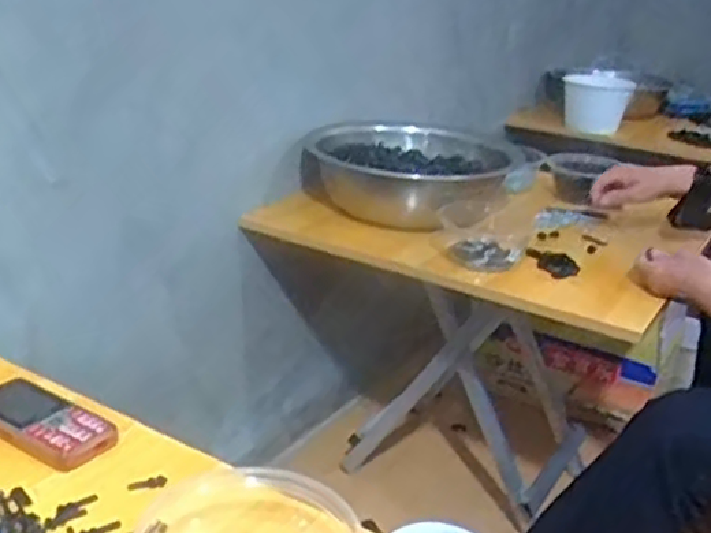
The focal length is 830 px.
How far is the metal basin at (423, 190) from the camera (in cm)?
138.2
